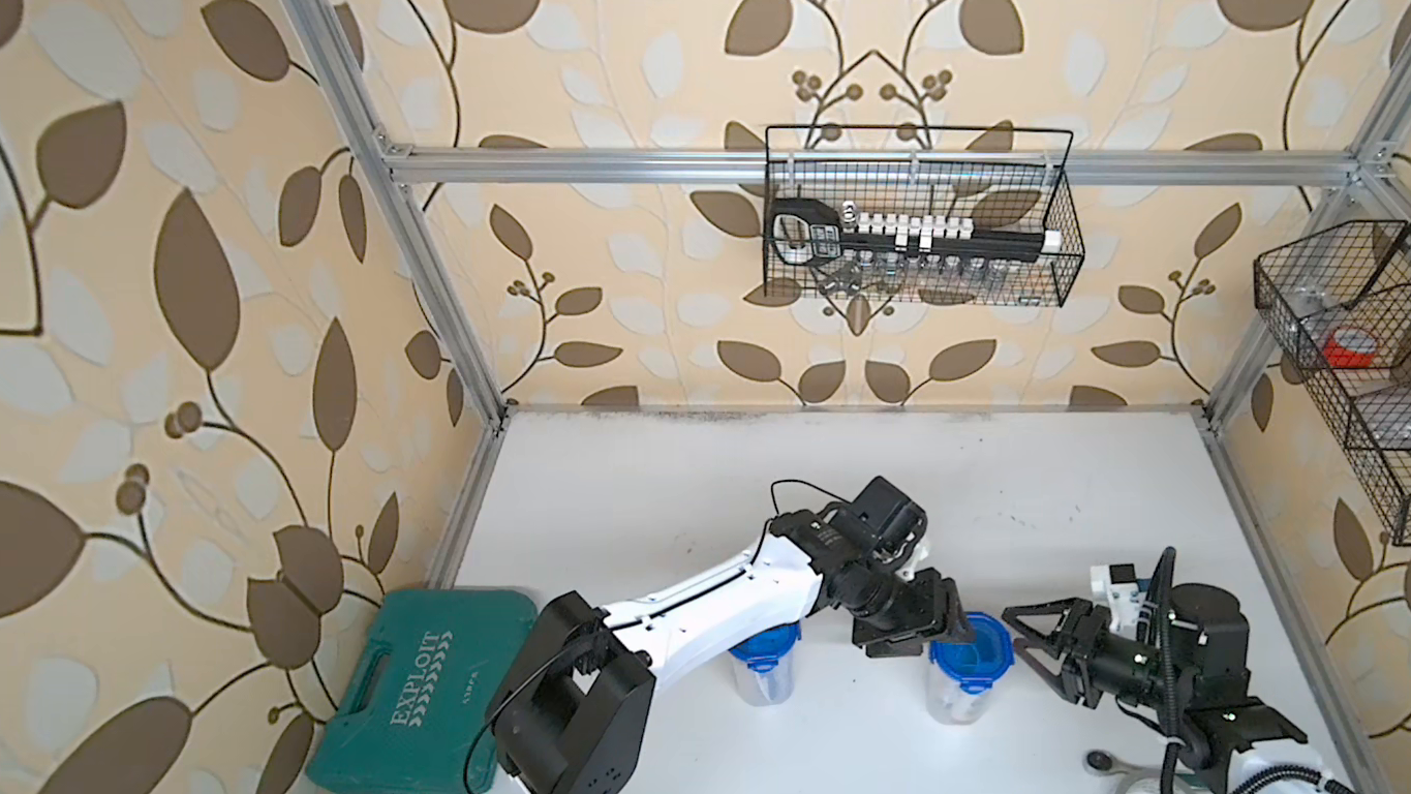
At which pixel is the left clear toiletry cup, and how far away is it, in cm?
(762, 688), 87.6 cm
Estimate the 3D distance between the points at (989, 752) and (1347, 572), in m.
0.530
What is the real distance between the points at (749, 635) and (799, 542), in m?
0.093
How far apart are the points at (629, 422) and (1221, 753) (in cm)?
92.9
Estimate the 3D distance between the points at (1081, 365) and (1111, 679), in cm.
61.1
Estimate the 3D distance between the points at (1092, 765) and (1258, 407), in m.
0.667
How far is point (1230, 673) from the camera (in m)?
0.649
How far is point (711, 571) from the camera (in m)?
0.573
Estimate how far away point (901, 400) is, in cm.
125.4
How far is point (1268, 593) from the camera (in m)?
1.018
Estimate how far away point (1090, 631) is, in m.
0.726
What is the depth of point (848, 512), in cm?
69.5
